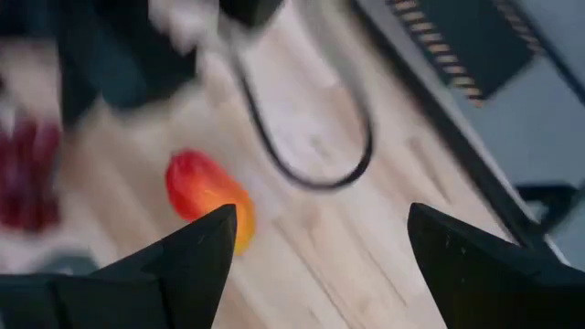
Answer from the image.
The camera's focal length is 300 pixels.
Along the approach vector, what's the offset from the TCP to the orange pepper located at (202,187)?
(A) 11.0 centimetres (B) 17.4 centimetres (C) 4.4 centimetres (D) 7.0 centimetres
=> B
What lateral offset do the fingertips have to make up to be aligned with the orange pepper located at (202,187)?
(A) 10.4 centimetres right (B) 10.4 centimetres left
=> B
